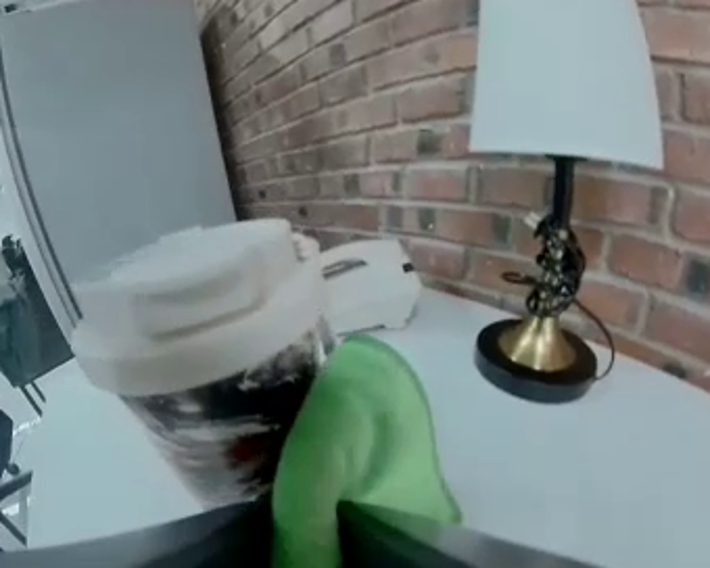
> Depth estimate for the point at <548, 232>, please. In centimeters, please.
27.4 centimeters
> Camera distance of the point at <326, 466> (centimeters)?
9.2 centimeters
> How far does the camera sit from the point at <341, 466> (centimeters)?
9.4 centimeters
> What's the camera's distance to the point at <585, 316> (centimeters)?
36.4 centimeters
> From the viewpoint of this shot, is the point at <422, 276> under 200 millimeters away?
Nope
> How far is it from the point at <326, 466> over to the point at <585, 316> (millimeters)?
410 millimeters
